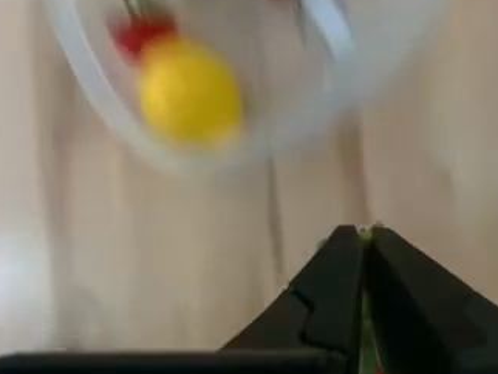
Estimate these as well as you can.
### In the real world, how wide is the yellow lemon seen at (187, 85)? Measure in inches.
2 in

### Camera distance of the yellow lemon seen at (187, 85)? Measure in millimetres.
223 mm

